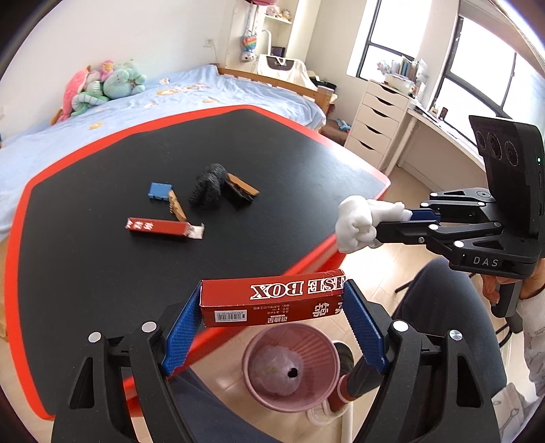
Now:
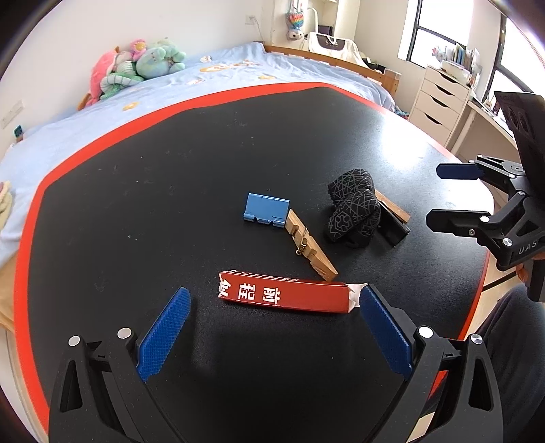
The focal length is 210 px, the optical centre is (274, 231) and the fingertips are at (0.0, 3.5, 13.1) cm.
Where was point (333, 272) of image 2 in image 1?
[184, 218]
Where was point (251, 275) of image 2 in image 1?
[142, 219]
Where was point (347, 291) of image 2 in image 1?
[185, 225]
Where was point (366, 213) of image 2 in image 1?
[204, 185]
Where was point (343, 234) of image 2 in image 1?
[196, 200]
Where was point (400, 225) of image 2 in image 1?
[240, 195]
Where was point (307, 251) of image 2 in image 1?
[174, 209]
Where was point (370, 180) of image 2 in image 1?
[217, 169]
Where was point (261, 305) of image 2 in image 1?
[144, 231]
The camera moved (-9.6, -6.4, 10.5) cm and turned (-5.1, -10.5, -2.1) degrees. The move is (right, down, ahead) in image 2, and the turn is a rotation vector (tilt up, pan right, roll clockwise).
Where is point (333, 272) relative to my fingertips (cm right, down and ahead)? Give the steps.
Same point in image 1: (184, 218)
Lens distortion: too large to triangulate
Depth by eye ≈ 12.7 cm
Right of the camera ≈ 3.7 cm
Down from the camera ≈ 2.6 cm
From the fingertips = (right, down, depth) - fingertips = (3.7, 2.6, 12.7) - (0.0, 3.5, 13.1) = (3.7, -0.9, -0.4) cm
Between the fingers? maybe
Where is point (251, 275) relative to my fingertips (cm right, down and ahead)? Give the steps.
Same point in image 1: (142, 219)
Lens distortion: significant, but it mostly cancels in the depth
Corrected for the turn = (142, 219) rotated by (5.1, 10.5, 2.1) degrees = (190, 198)
Shift in y = 198 - 275 = -77 px
Pixels from centre = 198 - 231 = -33 px
Depth = (focal length * move down - pixels from centre * move ahead) / shift = (210 * (-6.4) - (-33) * 10.5) / (-77) = (-1344 - (-346.5)) / (-77) = -997.5 / (-77) = 13.0 cm
Right of the camera = (x - centre x) * depth / focal length = (251 - 274) * 13.0 / 210 = -1.4 cm
Down from the camera = (y - centre y) * depth / focal length = (275 - 231) * 13.0 / 210 = 2.7 cm
From the fingertips = (right, down, depth) - fingertips = (-1.4, 2.7, 13.0) - (0.0, 3.5, 13.1) = (-1.4, -0.8, -0.1) cm
Between the fingers? yes
